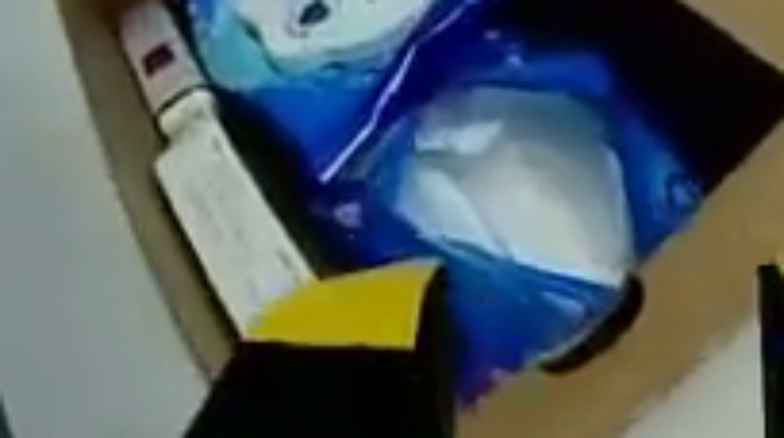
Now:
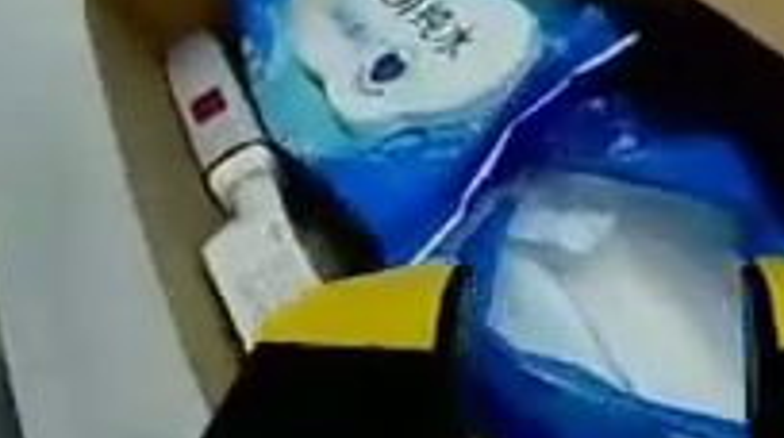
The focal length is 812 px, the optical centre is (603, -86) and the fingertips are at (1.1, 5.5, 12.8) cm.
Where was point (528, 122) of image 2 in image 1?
[429, 44]
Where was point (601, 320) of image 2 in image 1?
[488, 206]
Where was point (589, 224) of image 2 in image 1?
[483, 131]
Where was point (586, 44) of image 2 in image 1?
out of view
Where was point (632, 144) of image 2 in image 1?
[518, 61]
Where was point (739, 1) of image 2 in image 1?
out of view
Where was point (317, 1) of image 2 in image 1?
out of view
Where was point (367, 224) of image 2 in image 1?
[295, 138]
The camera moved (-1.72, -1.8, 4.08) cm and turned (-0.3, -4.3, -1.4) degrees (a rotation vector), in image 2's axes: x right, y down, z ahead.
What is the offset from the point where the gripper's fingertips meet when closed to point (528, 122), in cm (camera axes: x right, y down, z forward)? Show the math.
Match in image 1: (429, 44)
Lens distortion: small
With the camera's turn undone = (429, 44) rotated by (0.3, 4.3, 1.4) degrees = (489, 34)
Shift in y = 34 − 122 = -88 px
Pixels from centre = 34 − (-86) = 120 px
Depth = (focal length × move down − pixels from centre × move ahead) ÷ shift = (812 × (-1.8) − 120 × 4.08) ÷ (-88) = (-1461.6 − 489.6) ÷ (-88) = -1951.2 ÷ (-88) = 22.2 cm
Right of the camera = (x − centre x) × depth ÷ focal length = (528 − 603) × 22.2 ÷ 812 = -2.1 cm
Down from the camera = (y − centre y) × depth ÷ focal length = (122 − (-86)) × 22.2 ÷ 812 = 5.7 cm
Offset = (right, down, depth) − fingertips = (-2.1, 5.7, 22.2) − (1.1, 5.5, 12.8) = (-3.2, 0.2, 9.4) cm
Is that point where the fingertips would close? no
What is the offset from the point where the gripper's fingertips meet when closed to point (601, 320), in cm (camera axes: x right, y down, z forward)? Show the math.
Match in image 1: (488, 206)
Lens distortion: too large to triangulate
Depth ≈ 18.7 cm
Right of the camera ≈ -0.1 cm
Down from the camera ≈ 10.3 cm
Offset = (right, down, depth) − fingertips = (-0.1, 10.3, 18.7) − (1.1, 5.5, 12.8) = (-1.2, 4.8, 5.9) cm
Is that point where the fingertips would close? no
